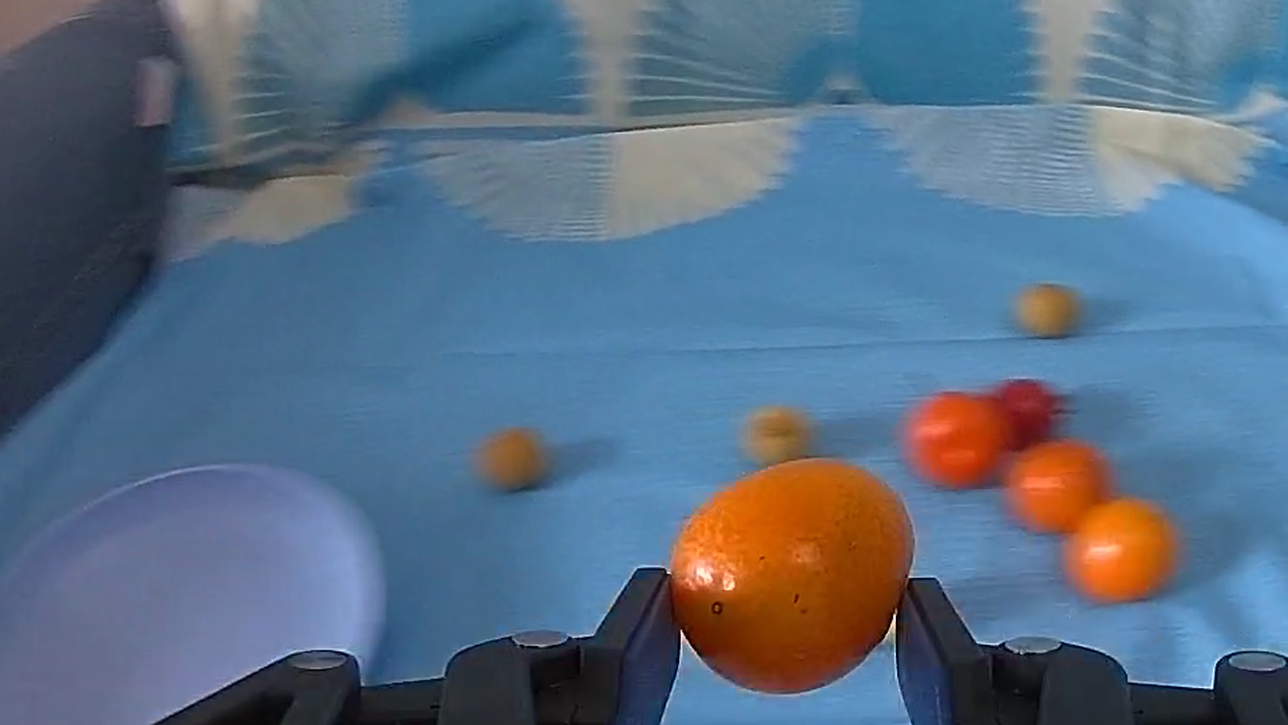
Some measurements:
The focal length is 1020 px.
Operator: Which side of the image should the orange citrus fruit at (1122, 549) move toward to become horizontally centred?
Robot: left
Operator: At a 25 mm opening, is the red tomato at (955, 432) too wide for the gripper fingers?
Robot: Yes
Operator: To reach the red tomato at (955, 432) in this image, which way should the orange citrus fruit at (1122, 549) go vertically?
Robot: up
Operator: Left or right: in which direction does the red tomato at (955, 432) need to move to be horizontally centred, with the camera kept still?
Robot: left
